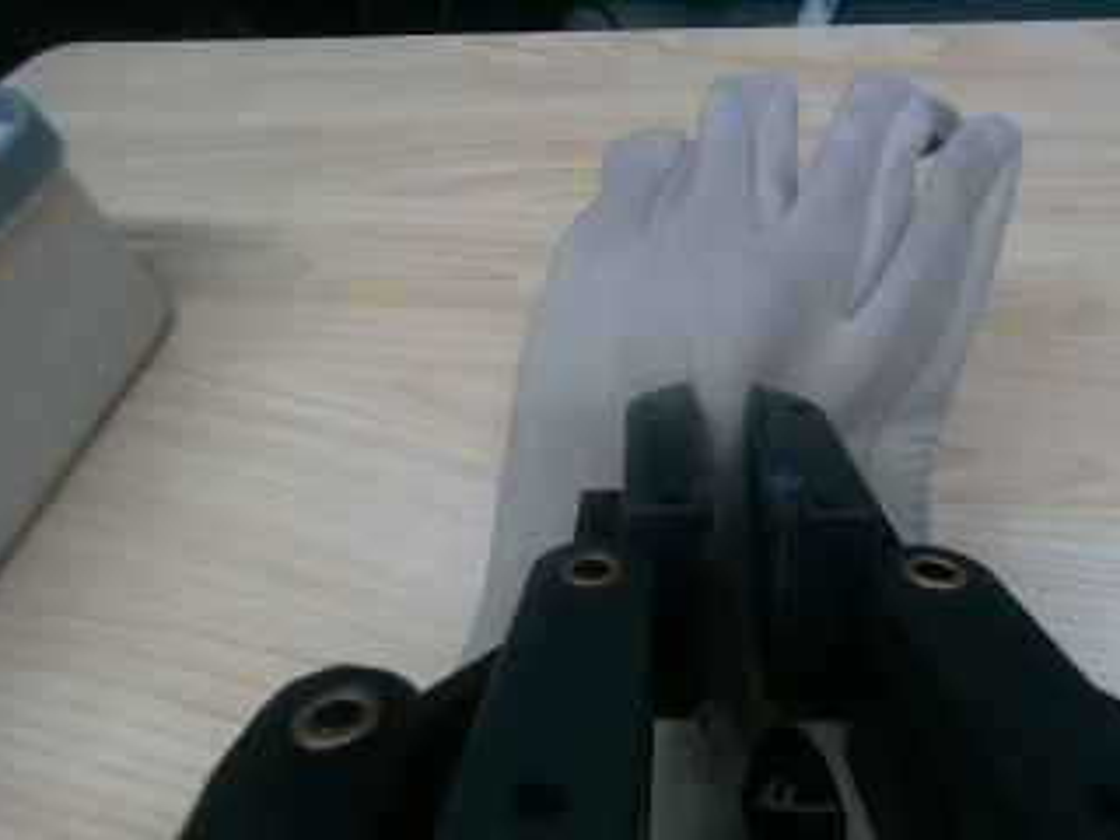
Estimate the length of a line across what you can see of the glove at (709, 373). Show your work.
Actual size ≈ 8.3 cm
Edge pixels: (534, 328), (937, 433)
Apparent size = √((937 - 534)² + (433 - 328)²) = 416 px
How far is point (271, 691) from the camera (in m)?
0.21
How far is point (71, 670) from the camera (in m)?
0.22
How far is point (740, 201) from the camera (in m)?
0.15
